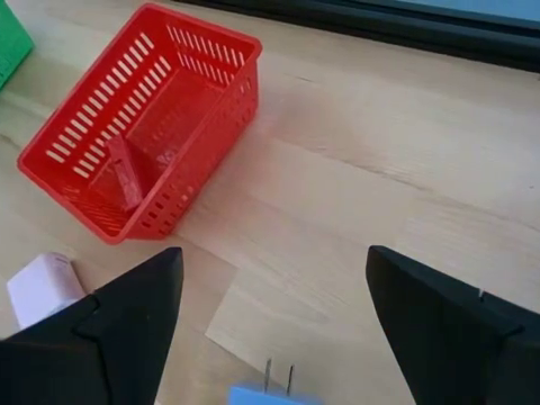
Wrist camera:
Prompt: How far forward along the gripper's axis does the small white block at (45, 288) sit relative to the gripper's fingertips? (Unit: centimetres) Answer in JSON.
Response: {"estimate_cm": 11.1}

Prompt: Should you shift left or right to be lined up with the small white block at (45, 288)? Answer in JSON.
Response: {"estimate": "left"}

